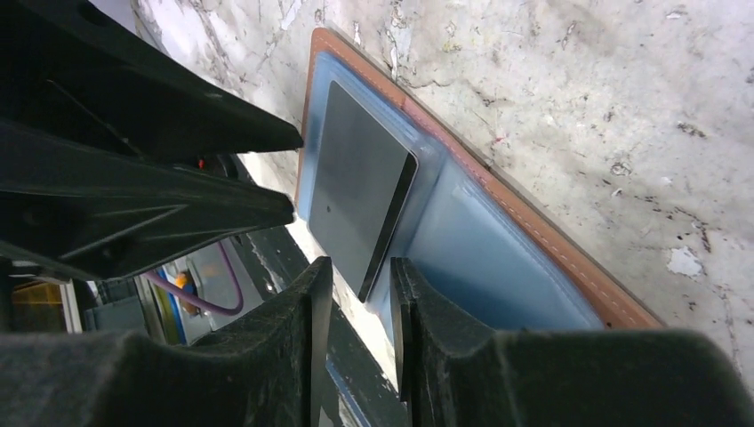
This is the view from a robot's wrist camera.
Is the gripper lined up with the wallet located at (401, 197) to within 5 cm? True or false? Answer: true
How far forward, along the gripper's axis, is the wallet located at (401, 197) from the tips of the jaws? Report lengths in centimetres. Leave out the unit. Answer: 1.0
